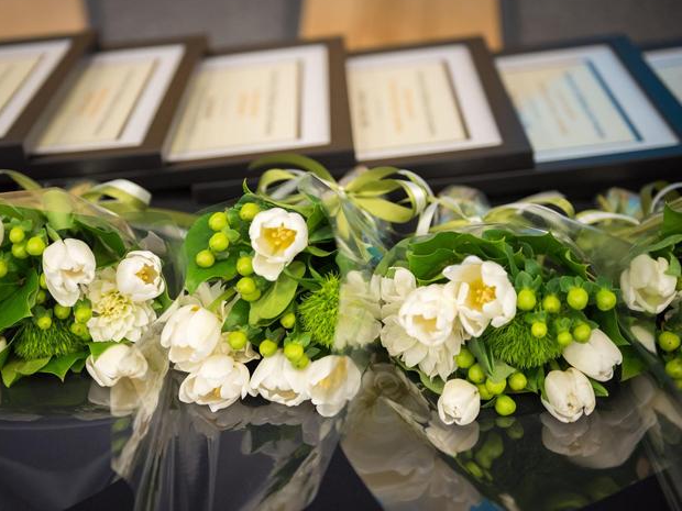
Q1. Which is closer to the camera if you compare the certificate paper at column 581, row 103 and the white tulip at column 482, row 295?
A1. The white tulip.

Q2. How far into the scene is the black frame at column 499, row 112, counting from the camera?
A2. About 1.37 m.

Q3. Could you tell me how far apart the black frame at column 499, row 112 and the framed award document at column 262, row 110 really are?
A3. About 0.29 m.

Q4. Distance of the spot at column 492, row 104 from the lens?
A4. About 1.39 m.

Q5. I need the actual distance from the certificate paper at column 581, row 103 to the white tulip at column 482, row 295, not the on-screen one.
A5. About 0.54 m.

